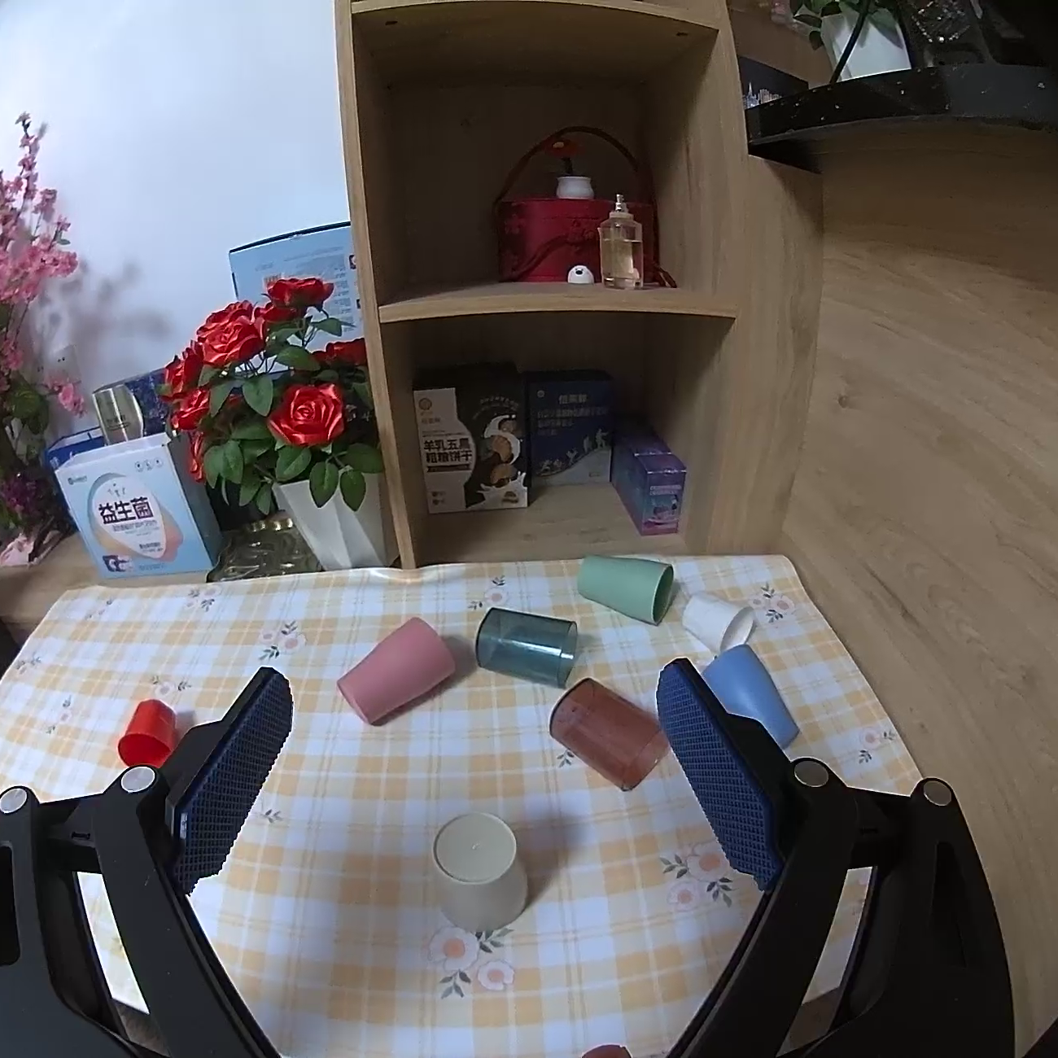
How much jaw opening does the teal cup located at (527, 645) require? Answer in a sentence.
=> A grasp on the teal cup located at (527, 645) requires a jaw opening of about 70 mm.
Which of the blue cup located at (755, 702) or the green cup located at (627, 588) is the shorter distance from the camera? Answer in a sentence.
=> Between the blue cup located at (755, 702) and the green cup located at (627, 588), the one more in the foreground is the blue cup.
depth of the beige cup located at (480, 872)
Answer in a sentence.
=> The beige cup located at (480, 872) has a depth from the camera of 256 mm.
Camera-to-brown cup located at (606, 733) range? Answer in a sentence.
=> Seen from the camera, the brown cup located at (606, 733) lies at a depth of 388 mm.
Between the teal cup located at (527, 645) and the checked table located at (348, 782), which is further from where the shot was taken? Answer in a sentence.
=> Given the checked table located at (348, 782) and the teal cup located at (527, 645), the farther one from the lens is the teal cup.
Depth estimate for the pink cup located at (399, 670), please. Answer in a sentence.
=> From the viewpoint of this photo, the pink cup located at (399, 670) is 474 mm away.
